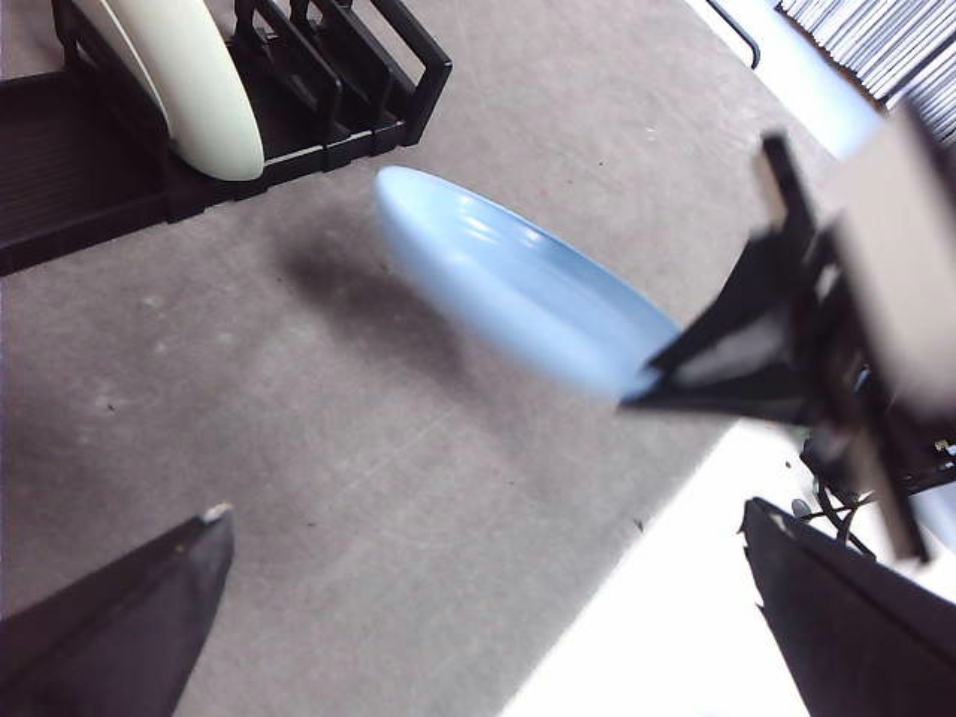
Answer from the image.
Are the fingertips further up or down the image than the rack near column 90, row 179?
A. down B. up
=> A.
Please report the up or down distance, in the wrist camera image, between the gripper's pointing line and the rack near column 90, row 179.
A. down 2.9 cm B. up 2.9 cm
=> B.
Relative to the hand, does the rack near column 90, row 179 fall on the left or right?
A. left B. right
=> A.
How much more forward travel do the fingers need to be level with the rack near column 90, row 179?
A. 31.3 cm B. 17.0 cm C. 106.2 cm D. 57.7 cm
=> A.
